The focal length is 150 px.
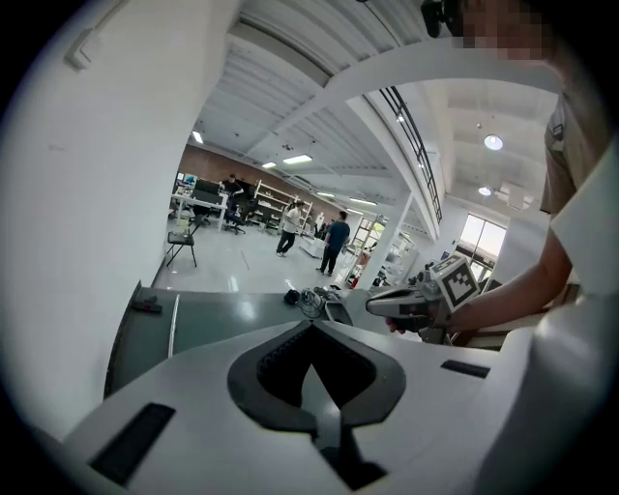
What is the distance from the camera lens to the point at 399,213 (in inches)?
106.46

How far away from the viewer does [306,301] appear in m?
1.880

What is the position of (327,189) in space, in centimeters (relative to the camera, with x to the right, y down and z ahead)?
(71.7, -234.6, 552.5)

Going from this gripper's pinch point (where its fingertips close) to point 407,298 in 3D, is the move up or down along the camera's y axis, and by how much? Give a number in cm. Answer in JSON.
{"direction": "down", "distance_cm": 3.8}

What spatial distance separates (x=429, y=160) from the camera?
3817 millimetres

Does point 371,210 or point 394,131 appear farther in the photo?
point 371,210

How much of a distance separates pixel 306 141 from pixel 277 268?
2.953 meters

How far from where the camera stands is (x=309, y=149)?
321.9cm

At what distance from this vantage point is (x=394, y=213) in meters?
2.798

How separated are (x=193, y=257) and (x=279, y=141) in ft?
10.946

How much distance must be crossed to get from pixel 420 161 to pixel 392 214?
1.757m

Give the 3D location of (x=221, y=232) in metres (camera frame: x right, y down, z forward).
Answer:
(-2.581, -0.455, 3.886)

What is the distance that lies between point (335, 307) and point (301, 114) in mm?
2826

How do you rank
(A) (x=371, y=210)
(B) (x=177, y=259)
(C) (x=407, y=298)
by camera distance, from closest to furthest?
(C) (x=407, y=298) → (B) (x=177, y=259) → (A) (x=371, y=210)

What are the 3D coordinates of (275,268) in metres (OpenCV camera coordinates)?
(-0.751, 0.448, 3.148)

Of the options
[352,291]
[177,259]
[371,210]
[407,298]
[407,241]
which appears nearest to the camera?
[407,298]

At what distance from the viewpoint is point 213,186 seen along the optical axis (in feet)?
10.582

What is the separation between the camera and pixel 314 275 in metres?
3.620

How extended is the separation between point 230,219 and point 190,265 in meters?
2.627

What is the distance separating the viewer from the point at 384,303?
245mm

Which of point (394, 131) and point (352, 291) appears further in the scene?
point (352, 291)

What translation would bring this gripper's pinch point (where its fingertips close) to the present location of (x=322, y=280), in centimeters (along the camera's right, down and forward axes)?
(31.3, 74.2, 335.5)

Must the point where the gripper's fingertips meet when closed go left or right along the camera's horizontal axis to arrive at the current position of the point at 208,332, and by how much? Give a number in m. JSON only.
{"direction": "left", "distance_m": 0.779}

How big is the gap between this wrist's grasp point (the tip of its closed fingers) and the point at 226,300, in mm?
1538

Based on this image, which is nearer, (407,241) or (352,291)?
(352,291)

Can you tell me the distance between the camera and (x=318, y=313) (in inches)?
67.31

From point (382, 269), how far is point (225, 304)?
3535 mm
